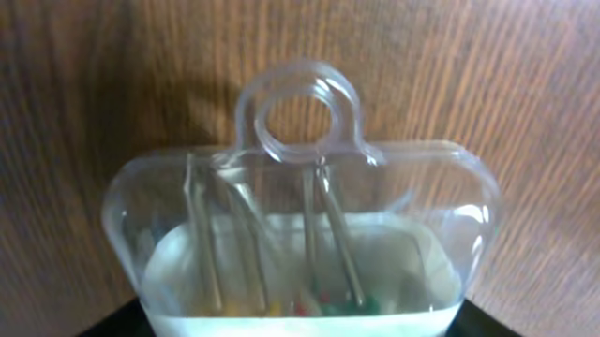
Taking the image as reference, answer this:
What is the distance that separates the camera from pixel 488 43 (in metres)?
0.069

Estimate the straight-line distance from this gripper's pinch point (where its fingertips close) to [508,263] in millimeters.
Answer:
72

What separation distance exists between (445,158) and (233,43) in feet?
0.198

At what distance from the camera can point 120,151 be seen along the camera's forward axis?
0.256 ft

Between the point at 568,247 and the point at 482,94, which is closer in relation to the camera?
the point at 482,94

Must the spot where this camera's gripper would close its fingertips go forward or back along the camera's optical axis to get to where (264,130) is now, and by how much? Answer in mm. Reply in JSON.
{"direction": "back", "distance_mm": 20}

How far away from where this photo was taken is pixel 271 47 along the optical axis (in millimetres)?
68

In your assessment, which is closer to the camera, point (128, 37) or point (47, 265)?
point (128, 37)

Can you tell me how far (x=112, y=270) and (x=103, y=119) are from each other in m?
0.052

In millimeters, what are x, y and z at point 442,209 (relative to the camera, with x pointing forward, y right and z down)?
(85, 41, 12)

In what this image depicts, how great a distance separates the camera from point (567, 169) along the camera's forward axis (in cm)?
8.5

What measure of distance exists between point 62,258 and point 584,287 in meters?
0.178

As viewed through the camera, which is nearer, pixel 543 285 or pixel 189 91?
pixel 189 91

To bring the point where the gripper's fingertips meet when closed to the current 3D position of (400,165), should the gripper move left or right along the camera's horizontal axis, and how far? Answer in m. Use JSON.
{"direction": "right", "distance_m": 0.027}

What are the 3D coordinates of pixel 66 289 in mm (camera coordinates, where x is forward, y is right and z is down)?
(101, -78, 41)

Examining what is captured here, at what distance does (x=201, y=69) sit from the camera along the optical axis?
70 millimetres

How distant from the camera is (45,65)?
68 millimetres

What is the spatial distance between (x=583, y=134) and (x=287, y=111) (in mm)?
79

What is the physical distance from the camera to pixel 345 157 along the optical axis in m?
0.078

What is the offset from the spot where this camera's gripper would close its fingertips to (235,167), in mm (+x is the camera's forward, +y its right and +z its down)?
(-17, -15, -35)

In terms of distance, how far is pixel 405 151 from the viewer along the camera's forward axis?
78 mm

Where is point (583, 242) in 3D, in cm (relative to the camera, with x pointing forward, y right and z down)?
(9.8, 9.3, 2.5)

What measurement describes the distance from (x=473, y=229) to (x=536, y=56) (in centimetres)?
4.9

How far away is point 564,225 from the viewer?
9.5 centimetres

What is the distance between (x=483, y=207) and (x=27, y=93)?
122 millimetres
